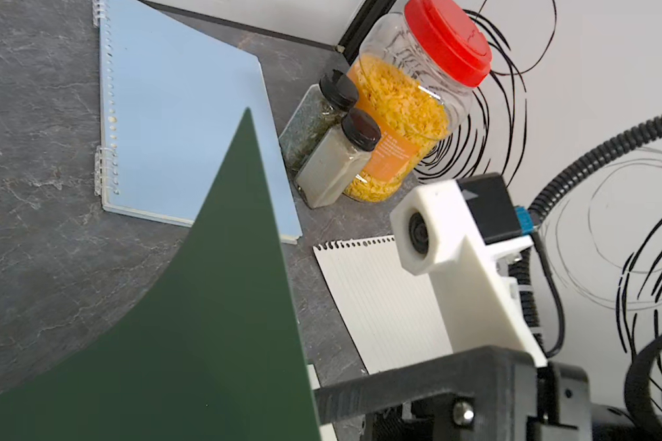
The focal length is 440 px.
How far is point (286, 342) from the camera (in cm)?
10.1
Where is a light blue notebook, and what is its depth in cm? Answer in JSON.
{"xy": [182, 83], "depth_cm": 46.8}
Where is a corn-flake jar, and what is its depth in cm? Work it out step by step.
Location: (419, 70)
Opposite edges: (358, 57), (442, 138)
Apparent size = √((442 − 358)² + (138 − 57)²) = 117 px
Actual size ≈ 12.4 cm
Distance from the camera = focal length × actual size ÷ apparent size = 440 × 12.4 ÷ 117 = 46.6 cm
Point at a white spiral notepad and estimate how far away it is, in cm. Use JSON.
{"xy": [388, 305], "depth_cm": 50.8}
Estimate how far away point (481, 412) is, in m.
0.135
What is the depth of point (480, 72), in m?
0.457
